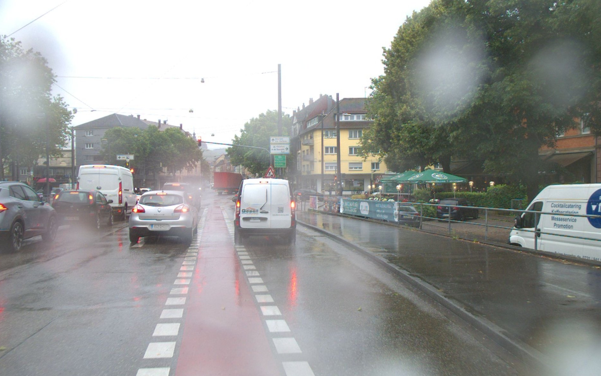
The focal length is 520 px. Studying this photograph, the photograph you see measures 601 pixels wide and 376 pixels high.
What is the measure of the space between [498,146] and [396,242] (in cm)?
574

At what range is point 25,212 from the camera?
12.3 meters

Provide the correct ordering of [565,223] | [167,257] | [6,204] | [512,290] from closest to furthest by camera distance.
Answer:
[512,290]
[6,204]
[565,223]
[167,257]

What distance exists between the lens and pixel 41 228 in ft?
46.6

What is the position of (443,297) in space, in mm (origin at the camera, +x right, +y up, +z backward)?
(1943, -1413, -7011)

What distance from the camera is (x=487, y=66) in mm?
20991

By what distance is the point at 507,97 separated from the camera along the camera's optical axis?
19.9 meters

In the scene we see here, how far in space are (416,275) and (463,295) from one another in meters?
1.74

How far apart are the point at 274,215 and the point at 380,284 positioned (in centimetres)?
582

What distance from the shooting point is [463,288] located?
741cm

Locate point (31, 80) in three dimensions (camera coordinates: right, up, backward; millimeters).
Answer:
(-34890, 13281, -67196)

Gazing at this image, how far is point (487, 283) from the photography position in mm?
7690

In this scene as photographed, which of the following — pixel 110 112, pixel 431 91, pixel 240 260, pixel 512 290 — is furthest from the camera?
pixel 110 112

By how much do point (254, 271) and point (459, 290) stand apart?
287 inches

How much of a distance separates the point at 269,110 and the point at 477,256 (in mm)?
36224

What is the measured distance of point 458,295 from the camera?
6.98m

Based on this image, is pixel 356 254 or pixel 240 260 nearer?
pixel 240 260

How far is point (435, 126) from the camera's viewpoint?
22.7 m

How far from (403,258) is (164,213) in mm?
7028

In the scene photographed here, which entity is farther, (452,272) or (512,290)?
(452,272)

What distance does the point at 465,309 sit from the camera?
631 cm

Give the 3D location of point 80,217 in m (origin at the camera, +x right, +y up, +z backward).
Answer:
(-7.67, -0.97, -18.05)
